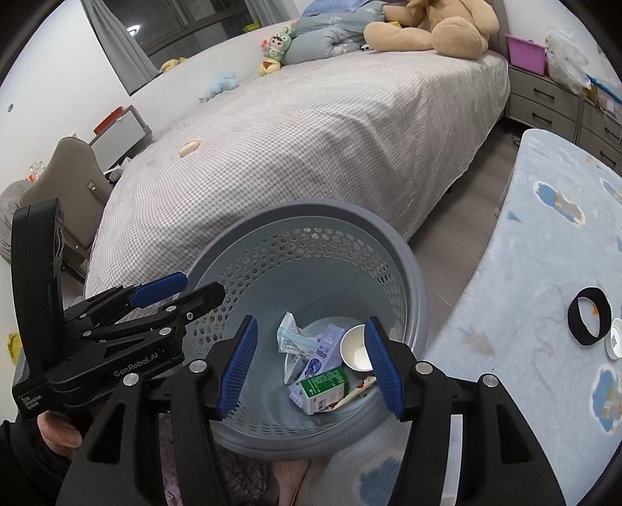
Which one is closer to the lens, the checked cover at (x=311, y=148) or the crumpled blue wrapper at (x=289, y=332), in this image? Answer: checked cover
camera to the grey perforated waste basket at (x=311, y=249) distance pls
[metres] Digits only. Answer: 0.317
The green-white carton at (x=324, y=389) and pixel (x=149, y=253): which of them is farther from the lens? Answer: green-white carton at (x=324, y=389)
depth check: the paper cup at (x=356, y=348) vs pixel (x=236, y=379), which is farther Answer: paper cup at (x=356, y=348)
Work out how much farther pixel (x=404, y=134) lies from the camera than pixel (x=491, y=273) does. [metres] Digits only. Answer: 0.246
Pixel (x=369, y=192) — depth? [metres] Digits only. Answer: 0.434
How far does the camera sit from pixel (x=229, y=272)? [metres] Digits only. Answer: 0.307
